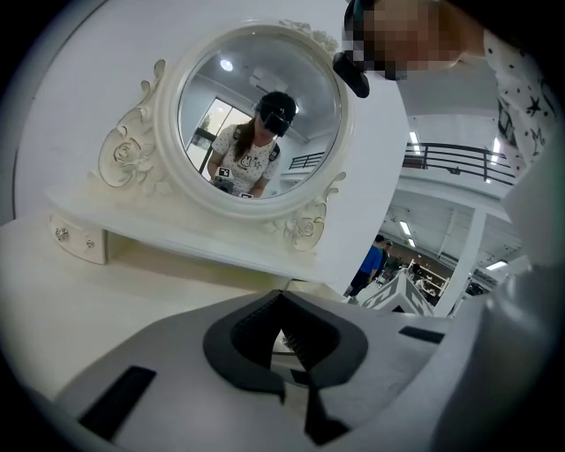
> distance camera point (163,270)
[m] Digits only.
0.208
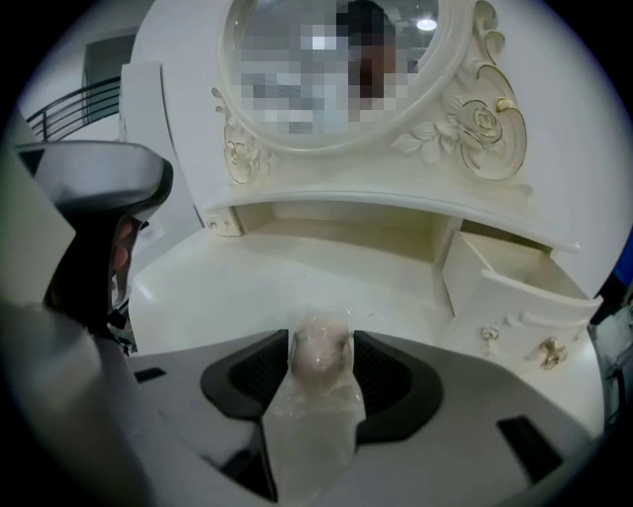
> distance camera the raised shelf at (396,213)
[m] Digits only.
0.242
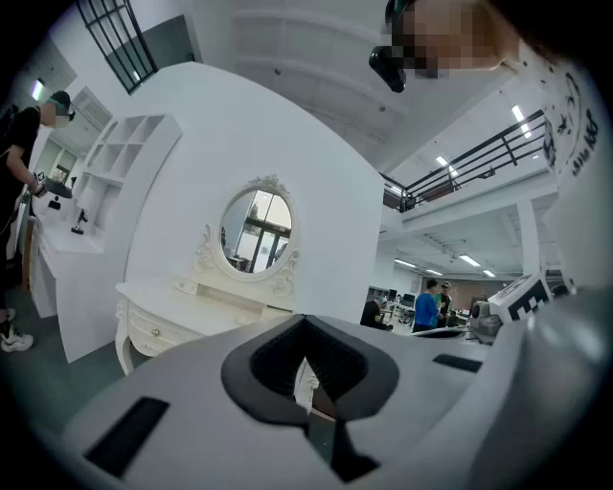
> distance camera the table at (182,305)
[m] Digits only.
0.505
